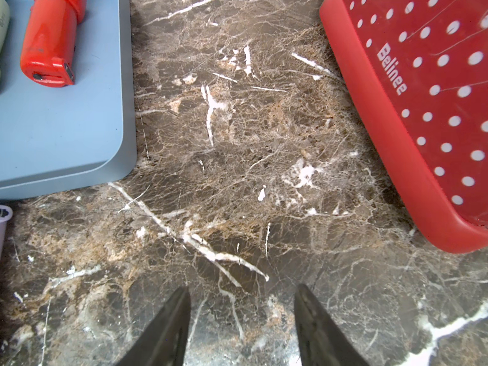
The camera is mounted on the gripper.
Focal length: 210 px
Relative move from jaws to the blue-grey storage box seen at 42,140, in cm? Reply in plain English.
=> You'd move 20.1 centimetres left, 2.7 centimetres up and 13.8 centimetres forward.
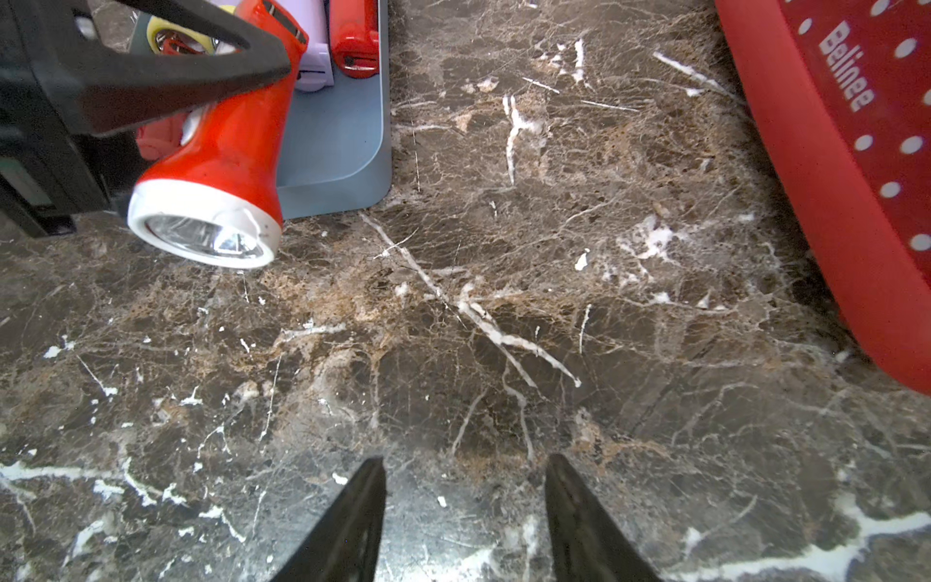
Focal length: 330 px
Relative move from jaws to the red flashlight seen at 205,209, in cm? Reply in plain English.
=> You'd move 9.1 centimetres left, 6.0 centimetres up and 5.0 centimetres forward.
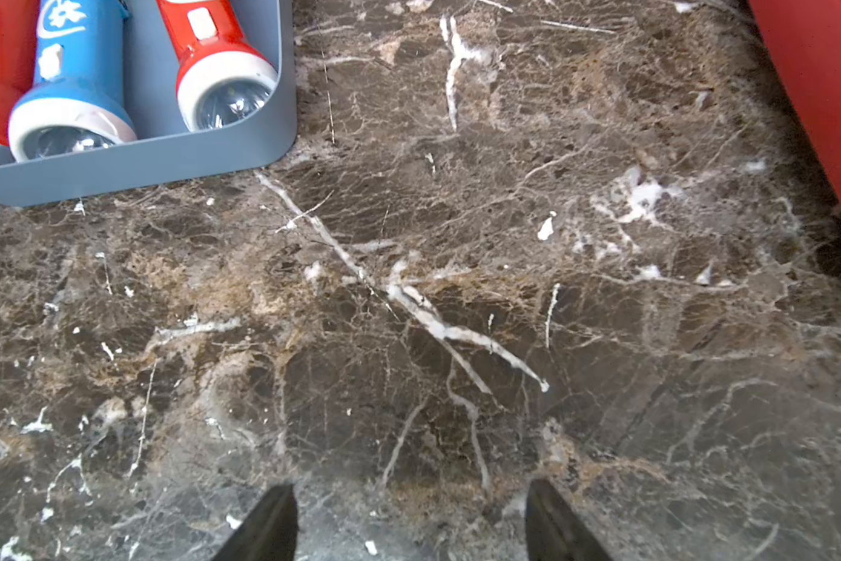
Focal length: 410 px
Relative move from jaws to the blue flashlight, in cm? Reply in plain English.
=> You'd move 15.5 centimetres left, 6.5 centimetres up and 12.9 centimetres forward.
